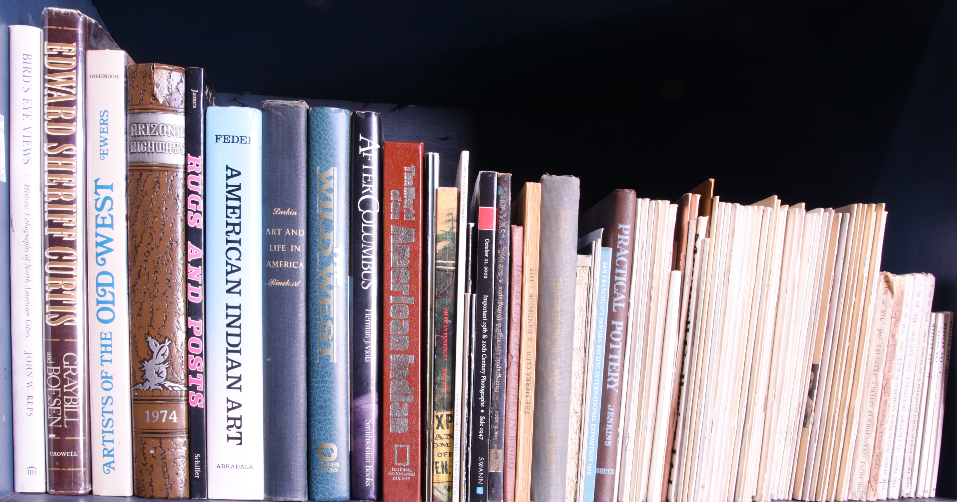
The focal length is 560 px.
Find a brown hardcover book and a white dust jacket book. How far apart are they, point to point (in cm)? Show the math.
Brown hardcover book: at (65, 249), depth ≈ 37.9 cm
White dust jacket book: at (28, 255), depth ≈ 37.5 cm
Gap across the image ≈ 2.2 cm
Depth gap = 37.9 - 37.5 = 0.4 cm
Distance = sqrt(gap across the image^2 + depth gap^2) = sqrt(2.2^2 + 0.4^2) = 2.2 cm
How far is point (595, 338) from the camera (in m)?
0.41
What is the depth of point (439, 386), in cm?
39.9
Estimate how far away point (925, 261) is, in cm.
45.3
